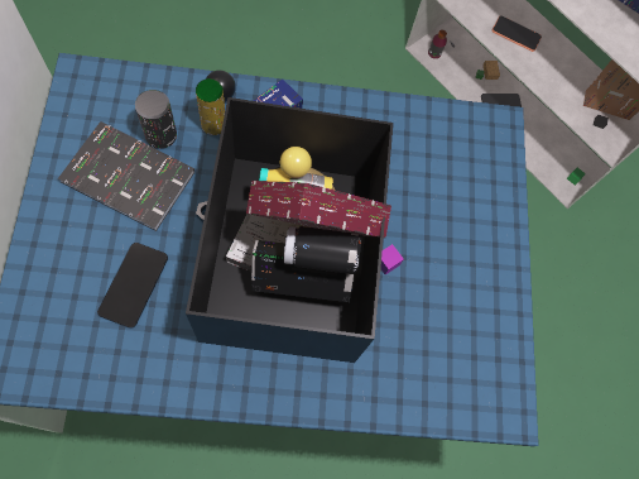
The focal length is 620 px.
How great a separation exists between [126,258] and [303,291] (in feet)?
1.165

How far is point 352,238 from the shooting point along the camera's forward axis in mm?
1056

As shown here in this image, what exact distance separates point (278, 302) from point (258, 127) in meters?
0.339

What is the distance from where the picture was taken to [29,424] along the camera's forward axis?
1524mm

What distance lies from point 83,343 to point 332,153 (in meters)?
0.598

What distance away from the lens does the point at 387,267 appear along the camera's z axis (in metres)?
1.224

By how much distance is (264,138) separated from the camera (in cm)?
122.6

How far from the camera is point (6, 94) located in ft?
4.127

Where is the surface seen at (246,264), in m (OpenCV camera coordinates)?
(-0.140, 0.049, 1.199)

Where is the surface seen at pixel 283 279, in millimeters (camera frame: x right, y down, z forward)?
(-66, 75, 1143)

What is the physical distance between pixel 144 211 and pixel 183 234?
3.47 inches

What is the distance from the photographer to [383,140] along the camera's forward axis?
1182 millimetres

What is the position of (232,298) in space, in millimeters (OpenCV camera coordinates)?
(-168, 116, 1208)

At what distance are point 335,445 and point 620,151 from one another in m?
1.258

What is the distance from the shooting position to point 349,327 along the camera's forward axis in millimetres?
1208

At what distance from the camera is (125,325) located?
116.6 centimetres

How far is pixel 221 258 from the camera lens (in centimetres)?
123.6

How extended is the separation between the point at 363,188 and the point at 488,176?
0.923 feet
